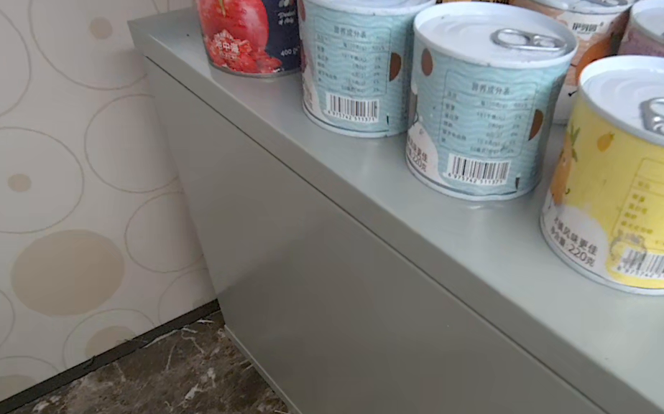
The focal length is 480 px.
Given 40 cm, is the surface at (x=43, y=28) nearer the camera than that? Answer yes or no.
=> No.
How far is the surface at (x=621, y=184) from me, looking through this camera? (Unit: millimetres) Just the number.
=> 164
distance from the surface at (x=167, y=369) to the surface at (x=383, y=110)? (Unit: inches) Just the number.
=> 17.7
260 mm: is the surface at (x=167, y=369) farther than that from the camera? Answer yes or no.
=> Yes.
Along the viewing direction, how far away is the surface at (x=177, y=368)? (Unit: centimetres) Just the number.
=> 59.3
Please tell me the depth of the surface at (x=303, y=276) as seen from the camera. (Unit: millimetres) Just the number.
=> 352
